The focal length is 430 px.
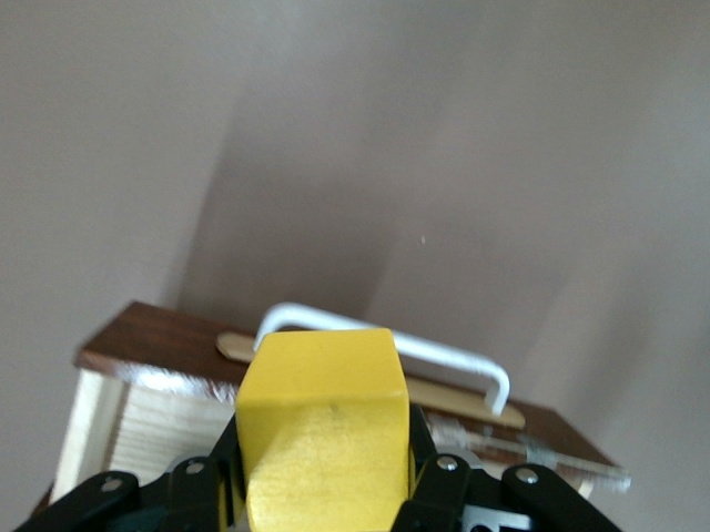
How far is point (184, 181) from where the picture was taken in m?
0.35

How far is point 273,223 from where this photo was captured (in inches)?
14.66

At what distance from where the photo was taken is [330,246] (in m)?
0.39

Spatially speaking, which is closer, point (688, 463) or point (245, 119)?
point (245, 119)

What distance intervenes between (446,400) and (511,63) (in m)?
0.28

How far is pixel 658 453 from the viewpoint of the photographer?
1.728ft

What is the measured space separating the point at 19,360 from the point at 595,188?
54.9 cm

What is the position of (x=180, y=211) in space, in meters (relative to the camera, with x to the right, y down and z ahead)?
(-0.148, -0.047, 0.358)

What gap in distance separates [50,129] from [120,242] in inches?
3.85

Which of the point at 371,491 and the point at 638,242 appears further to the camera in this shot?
the point at 638,242

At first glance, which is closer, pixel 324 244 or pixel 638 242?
pixel 324 244

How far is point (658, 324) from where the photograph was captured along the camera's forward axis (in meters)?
0.47

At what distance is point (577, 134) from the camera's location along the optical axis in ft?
1.28

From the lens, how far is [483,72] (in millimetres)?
362

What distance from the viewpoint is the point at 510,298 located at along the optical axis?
0.43 metres

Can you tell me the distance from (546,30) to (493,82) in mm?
61

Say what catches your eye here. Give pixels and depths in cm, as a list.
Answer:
- yellow block [322,427]: 12.2 cm

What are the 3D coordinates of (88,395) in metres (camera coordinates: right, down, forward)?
(-0.132, 0.063, 0.209)
